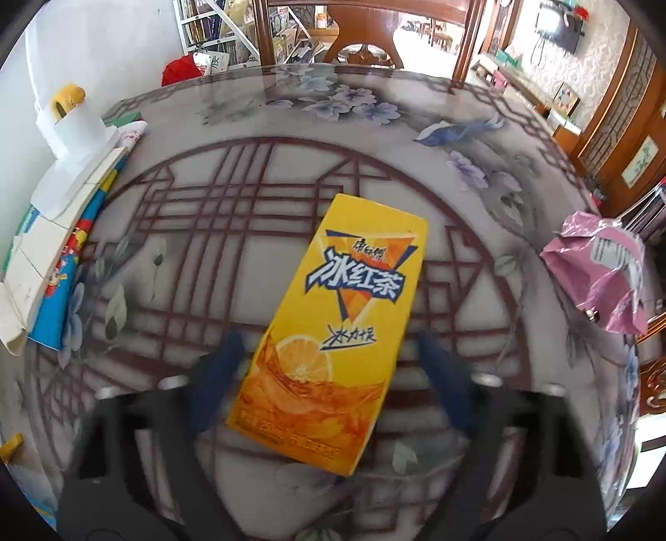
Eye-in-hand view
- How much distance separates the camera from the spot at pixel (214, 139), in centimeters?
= 22.5
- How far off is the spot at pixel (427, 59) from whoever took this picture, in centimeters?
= 235.4
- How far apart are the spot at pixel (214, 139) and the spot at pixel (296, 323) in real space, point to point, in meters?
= 0.221
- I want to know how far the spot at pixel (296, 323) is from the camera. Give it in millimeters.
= 105
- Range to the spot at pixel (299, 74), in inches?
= 12.1
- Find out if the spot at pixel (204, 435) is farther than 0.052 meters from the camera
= Yes.
